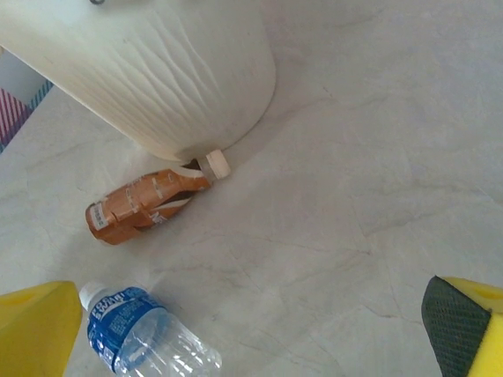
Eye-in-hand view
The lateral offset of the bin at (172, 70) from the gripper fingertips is 0.065 meters left.
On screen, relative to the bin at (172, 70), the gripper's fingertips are lower.
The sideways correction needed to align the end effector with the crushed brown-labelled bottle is 0.115 meters left.
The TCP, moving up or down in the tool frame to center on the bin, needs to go 0.017 meters up.
